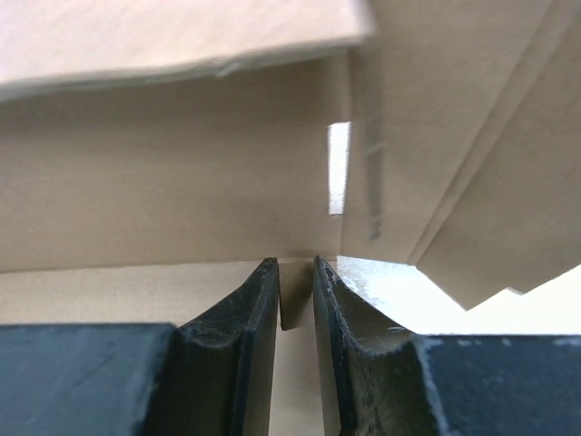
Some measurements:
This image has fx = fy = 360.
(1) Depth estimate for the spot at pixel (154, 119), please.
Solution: 3.3 inches.
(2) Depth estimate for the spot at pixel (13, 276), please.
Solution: 6.9 inches.
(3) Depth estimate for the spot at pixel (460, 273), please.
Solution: 5.6 inches.
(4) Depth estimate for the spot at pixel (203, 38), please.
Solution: 2.8 inches.
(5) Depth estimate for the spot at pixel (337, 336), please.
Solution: 2.9 inches.
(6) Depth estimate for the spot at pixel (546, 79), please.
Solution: 2.8 inches.
